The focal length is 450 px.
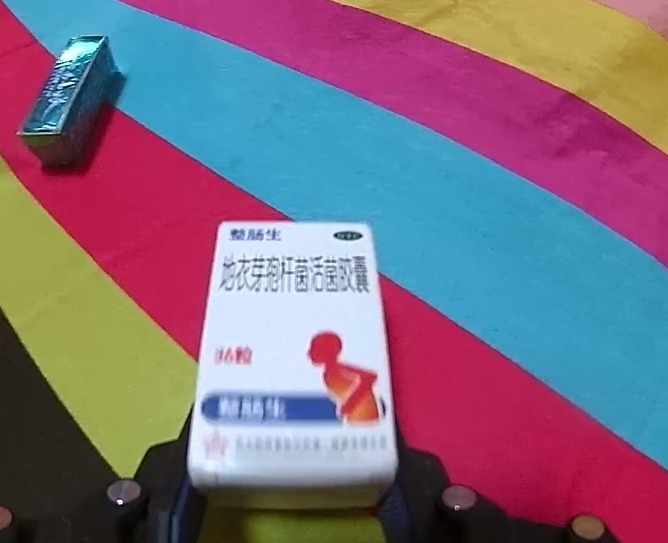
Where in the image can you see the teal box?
(69, 99)

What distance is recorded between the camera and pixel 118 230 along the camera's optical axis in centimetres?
18.1

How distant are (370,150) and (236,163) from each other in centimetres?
6.5

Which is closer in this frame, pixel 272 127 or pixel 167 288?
pixel 167 288

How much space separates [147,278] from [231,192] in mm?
60

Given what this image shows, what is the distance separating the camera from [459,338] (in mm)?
152

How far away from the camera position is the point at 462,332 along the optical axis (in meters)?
0.153

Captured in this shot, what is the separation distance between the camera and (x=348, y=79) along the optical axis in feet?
0.752

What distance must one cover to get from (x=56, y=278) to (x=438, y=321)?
152mm

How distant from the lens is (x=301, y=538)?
106 mm

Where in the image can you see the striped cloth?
(505, 207)

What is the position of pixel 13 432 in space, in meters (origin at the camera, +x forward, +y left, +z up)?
(0.112, 0.104, -0.051)

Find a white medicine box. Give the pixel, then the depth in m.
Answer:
(292, 352), 0.101 m

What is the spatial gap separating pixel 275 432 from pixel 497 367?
9.0cm

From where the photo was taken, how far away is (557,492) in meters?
0.118

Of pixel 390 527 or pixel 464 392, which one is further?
pixel 464 392

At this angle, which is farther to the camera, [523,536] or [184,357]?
[184,357]

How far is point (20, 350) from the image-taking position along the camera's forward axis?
0.438 feet

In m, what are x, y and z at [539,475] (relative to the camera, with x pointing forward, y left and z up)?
(0.121, -0.067, -0.063)

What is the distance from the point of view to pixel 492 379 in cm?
14.2
